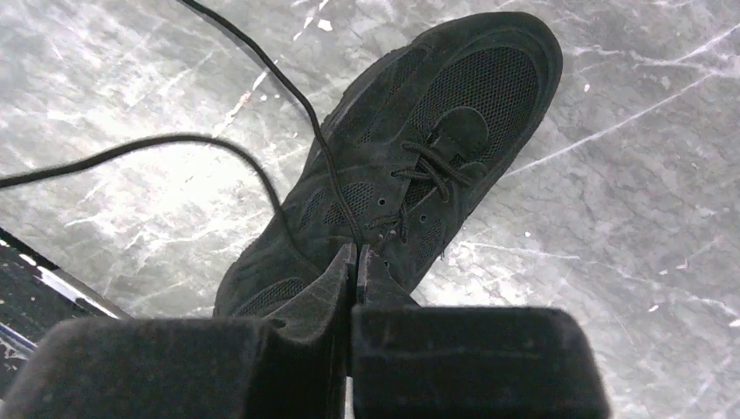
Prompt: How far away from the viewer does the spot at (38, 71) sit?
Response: Roughly 238 millimeters

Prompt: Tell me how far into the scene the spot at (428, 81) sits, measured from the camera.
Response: Roughly 193 millimeters

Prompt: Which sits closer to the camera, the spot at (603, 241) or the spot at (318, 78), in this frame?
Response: The spot at (318, 78)

